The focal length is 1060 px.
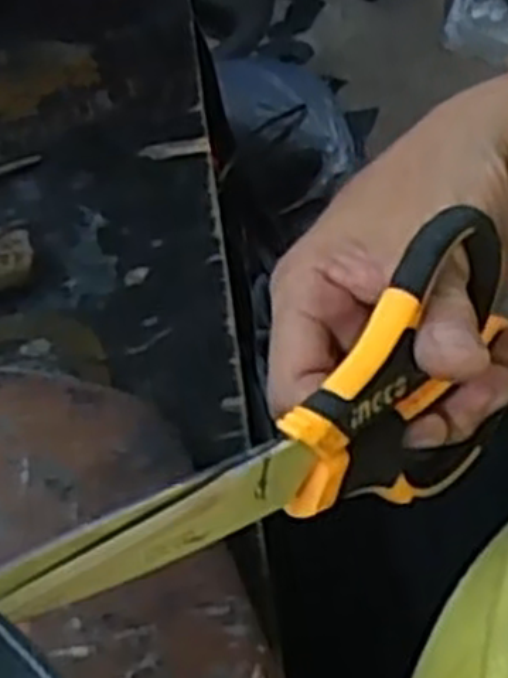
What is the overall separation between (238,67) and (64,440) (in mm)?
1028

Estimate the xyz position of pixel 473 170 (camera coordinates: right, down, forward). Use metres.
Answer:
(0.068, -0.053, 0.329)

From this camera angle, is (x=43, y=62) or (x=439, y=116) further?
(x=43, y=62)

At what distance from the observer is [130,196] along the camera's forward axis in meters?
0.43

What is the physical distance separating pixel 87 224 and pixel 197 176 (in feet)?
0.17

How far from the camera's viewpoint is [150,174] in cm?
44.2

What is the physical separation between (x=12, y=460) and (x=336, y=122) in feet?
3.02

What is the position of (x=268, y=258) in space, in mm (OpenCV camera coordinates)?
(12, -70, 911)

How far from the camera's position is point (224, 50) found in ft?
5.24

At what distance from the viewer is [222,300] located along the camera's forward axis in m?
0.40

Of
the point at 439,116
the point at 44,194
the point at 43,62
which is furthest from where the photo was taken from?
the point at 43,62

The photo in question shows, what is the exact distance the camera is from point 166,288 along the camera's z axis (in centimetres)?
40.6

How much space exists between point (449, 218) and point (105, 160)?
20.0 cm

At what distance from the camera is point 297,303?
325mm

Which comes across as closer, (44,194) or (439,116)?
(439,116)

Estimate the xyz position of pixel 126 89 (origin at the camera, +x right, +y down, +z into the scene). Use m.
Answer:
(-0.059, -0.115, 0.475)

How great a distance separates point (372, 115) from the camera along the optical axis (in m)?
1.50

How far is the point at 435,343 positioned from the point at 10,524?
143mm

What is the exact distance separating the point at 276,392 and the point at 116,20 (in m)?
0.27

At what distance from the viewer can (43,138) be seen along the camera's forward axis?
459 mm

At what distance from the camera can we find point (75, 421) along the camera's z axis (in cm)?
35.1

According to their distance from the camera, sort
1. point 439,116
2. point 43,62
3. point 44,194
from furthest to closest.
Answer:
point 43,62 → point 44,194 → point 439,116
